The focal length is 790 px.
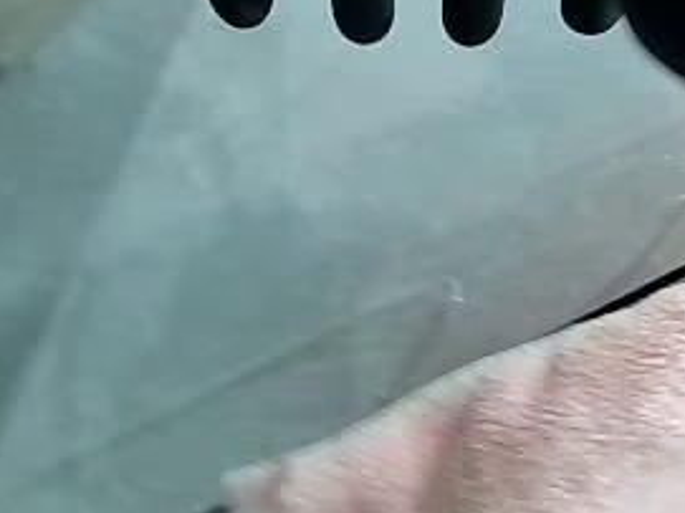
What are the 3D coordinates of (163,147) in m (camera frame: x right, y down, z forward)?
(-0.073, -0.046, 0.340)

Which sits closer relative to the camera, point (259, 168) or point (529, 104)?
point (529, 104)

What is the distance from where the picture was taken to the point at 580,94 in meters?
0.273

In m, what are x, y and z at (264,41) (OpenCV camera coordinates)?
(-0.030, -0.083, 0.305)

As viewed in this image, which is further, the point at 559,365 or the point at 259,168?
the point at 259,168

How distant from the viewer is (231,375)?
38.0 cm

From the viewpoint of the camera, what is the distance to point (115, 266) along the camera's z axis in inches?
14.78

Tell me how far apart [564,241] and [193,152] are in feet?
0.512

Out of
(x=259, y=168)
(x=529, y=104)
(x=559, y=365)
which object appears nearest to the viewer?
(x=559, y=365)

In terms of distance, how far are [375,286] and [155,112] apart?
11.4 cm

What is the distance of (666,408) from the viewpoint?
0.705 feet

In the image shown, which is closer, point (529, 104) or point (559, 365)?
point (559, 365)

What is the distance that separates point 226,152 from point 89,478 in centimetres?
20.7

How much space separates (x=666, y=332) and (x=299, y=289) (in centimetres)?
17.1

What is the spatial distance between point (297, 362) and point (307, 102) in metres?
0.119

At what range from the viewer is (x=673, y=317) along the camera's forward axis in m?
0.215

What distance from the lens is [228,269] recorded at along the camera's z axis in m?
0.356

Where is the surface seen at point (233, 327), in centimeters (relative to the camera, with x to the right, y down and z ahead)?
(-4.7, 3.0, 36.7)

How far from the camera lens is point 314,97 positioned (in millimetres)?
308

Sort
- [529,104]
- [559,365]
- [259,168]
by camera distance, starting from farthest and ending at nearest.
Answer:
[259,168]
[529,104]
[559,365]

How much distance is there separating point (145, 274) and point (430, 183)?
0.142 m

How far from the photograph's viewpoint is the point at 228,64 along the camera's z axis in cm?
31.4

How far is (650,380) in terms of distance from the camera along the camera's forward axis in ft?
0.710
